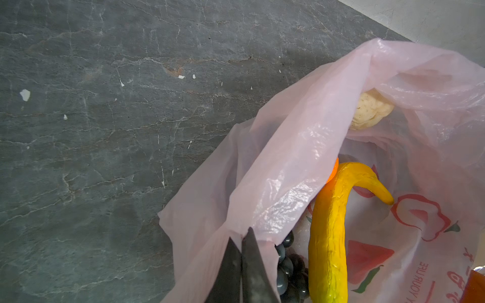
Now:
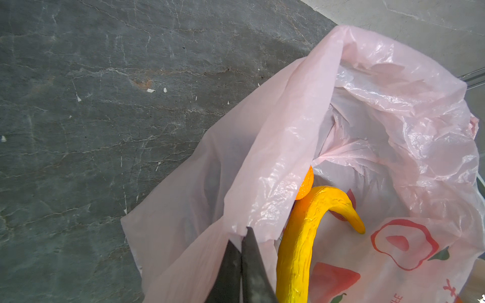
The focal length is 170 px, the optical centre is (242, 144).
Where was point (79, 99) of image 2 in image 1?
[122, 84]
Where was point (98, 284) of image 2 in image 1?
[142, 245]
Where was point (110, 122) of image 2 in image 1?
[148, 104]
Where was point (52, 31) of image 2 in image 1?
[100, 27]
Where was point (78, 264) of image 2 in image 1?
[126, 226]
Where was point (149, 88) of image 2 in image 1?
[180, 75]
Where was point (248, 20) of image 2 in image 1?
[268, 11]
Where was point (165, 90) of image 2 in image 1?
[194, 76]
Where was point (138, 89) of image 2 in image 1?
[170, 75]
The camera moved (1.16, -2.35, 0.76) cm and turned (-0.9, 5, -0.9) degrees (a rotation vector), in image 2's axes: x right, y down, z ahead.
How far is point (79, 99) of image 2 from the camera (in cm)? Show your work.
Match in image 1: (122, 84)
Lens distortion: small
Corrected for the turn = (122, 84) rotated by (0.9, -5, 0.9) degrees = (98, 75)
Shift in y = 75 - 99 = -24 px
Pixels from centre = 75 - 144 = -69 px
Depth = (focal length * move down - pixels from centre * move ahead) / shift = (170 * (-2.35) - (-69) * 0.76) / (-24) = (-399.5 - (-52.44)) / (-24) = -347.06 / (-24) = 14.5 cm
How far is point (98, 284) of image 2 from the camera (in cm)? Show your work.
Match in image 1: (142, 245)
Lens distortion: small, but non-square pixels can throw off triangulation
Depth by eye ~ 12.9 cm
